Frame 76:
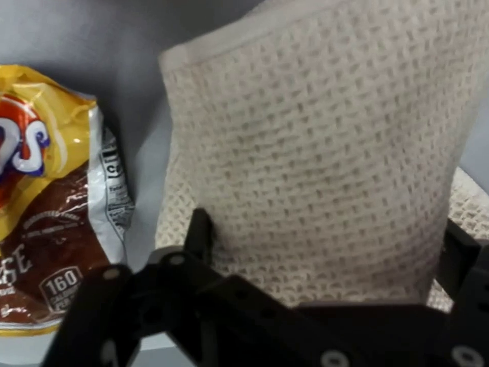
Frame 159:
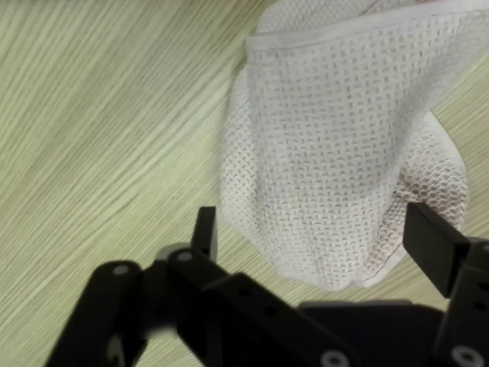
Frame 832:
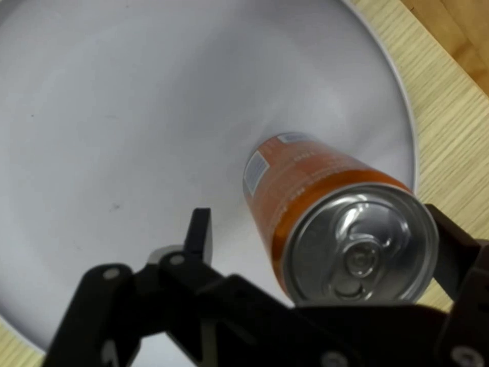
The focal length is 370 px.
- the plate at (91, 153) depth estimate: 21.0 centimetres.
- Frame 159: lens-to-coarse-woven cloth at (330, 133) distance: 18.2 centimetres.
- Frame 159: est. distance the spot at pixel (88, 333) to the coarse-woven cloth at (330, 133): 13.8 centimetres.
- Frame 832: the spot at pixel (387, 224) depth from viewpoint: 12.5 centimetres.
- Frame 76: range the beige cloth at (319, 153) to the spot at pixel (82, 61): 12.5 centimetres.
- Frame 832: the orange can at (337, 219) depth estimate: 12.2 centimetres.
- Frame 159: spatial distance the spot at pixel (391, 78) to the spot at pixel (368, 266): 13.0 centimetres.
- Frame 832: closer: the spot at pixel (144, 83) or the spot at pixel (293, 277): The spot at pixel (293, 277).
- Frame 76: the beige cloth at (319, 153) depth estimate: 11.4 centimetres.
